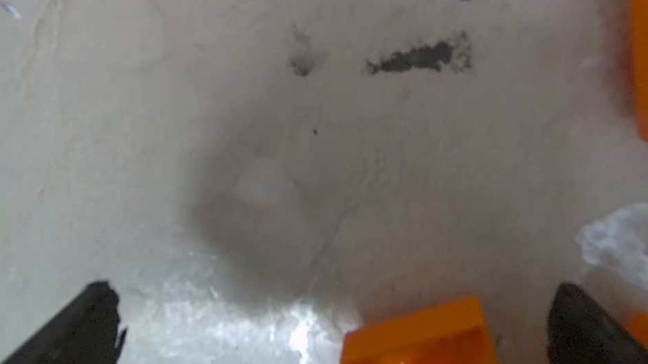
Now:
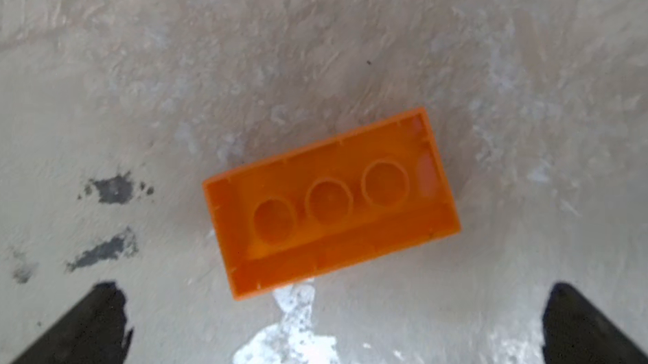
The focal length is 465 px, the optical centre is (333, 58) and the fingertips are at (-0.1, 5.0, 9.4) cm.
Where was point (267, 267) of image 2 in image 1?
out of view
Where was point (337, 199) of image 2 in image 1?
out of view
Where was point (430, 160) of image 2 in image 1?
out of view
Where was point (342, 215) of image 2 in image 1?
out of view
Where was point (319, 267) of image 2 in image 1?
out of view
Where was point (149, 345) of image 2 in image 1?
[460, 190]
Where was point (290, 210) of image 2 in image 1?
out of view
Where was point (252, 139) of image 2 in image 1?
out of view
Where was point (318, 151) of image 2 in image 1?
out of view
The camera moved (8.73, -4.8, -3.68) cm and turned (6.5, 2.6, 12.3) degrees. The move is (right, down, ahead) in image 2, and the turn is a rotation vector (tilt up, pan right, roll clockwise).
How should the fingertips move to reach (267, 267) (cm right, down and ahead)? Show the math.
In image 1: out of view, so can't triangulate
Estimated depth ≈ 12.5 cm
Right of the camera ≈ -1.8 cm
Down from the camera ≈ 5.3 cm
Offset = (right, down, depth) − fingertips = (-1.8, 5.3, 12.5) − (-0.1, 5.0, 9.4) = (-1.7, 0.3, 3.1) cm
If I closed now, would that point be between the fingertips? no
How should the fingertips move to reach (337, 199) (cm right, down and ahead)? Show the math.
In image 1: out of view, so can't triangulate
Estimated depth ≈ 12.6 cm
Right of the camera ≈ 0.1 cm
Down from the camera ≈ 3.6 cm
Offset = (right, down, depth) − fingertips = (0.1, 3.6, 12.6) − (-0.1, 5.0, 9.4) = (0.2, -1.4, 3.2) cm
If I closed now, would that point be between the fingertips? no
